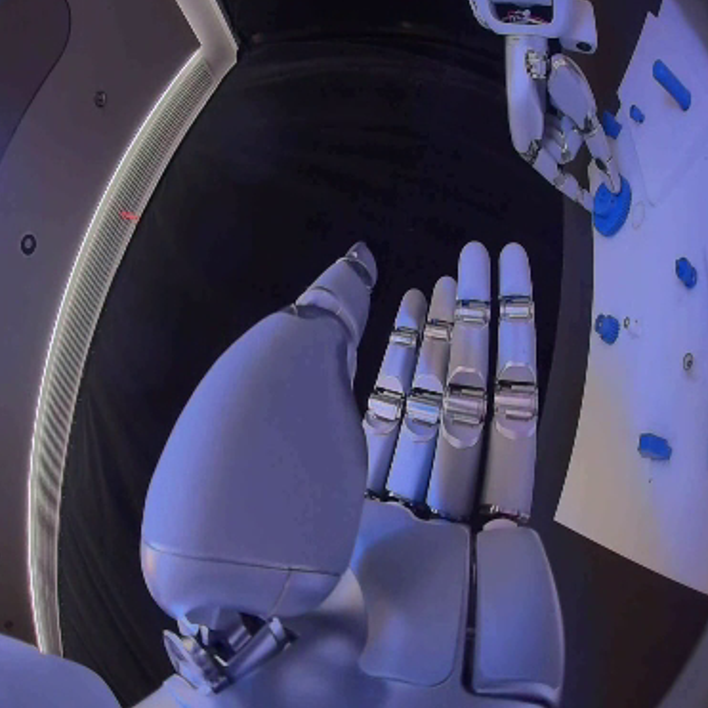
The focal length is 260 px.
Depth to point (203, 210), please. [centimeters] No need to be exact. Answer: Around 81 cm.
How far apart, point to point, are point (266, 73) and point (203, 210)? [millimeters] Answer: Approximately 690 mm.
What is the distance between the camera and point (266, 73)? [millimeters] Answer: 925 mm from the camera.
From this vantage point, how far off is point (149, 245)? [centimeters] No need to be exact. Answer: About 85 cm.
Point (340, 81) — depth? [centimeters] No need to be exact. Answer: Approximately 81 cm.
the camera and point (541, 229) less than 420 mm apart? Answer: no
